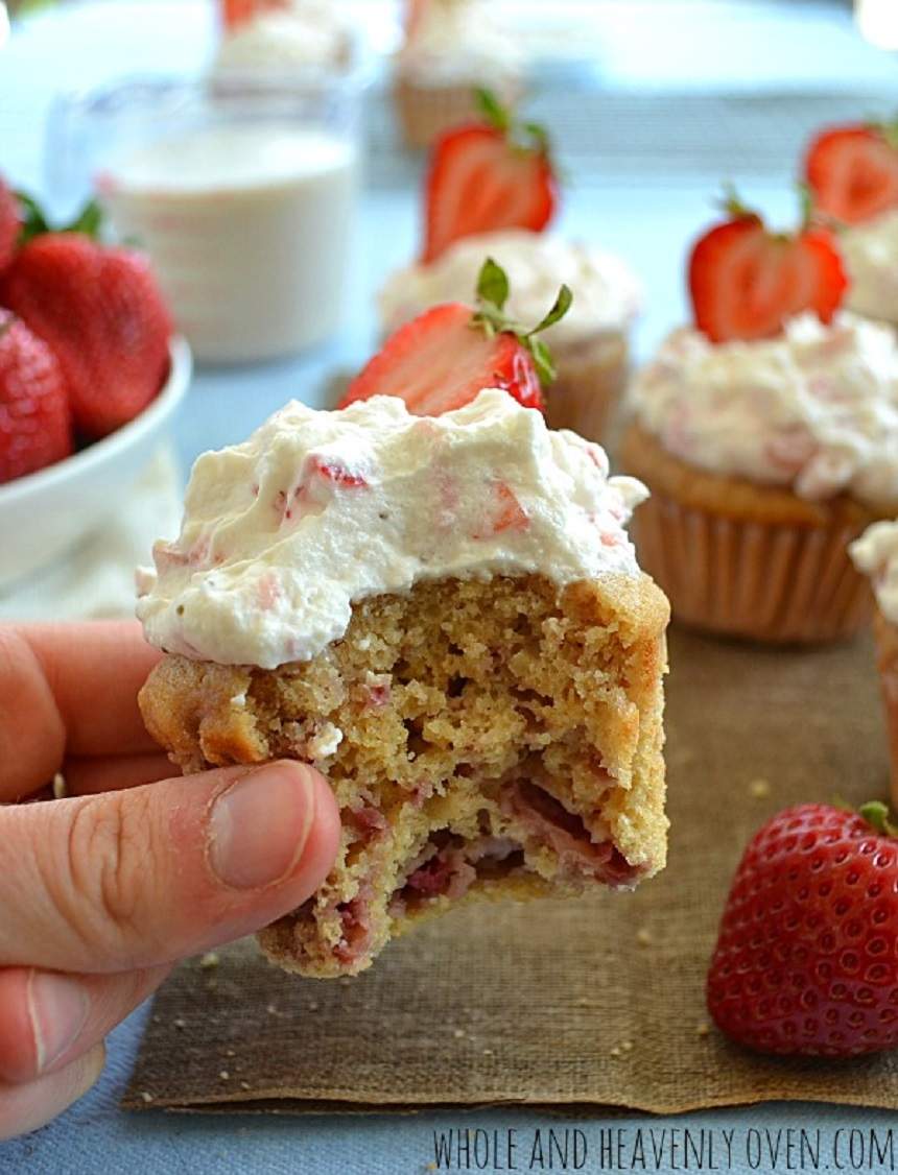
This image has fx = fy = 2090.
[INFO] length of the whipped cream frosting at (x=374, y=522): 73 mm
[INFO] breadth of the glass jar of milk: 91 mm
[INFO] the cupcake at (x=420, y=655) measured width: 77 mm
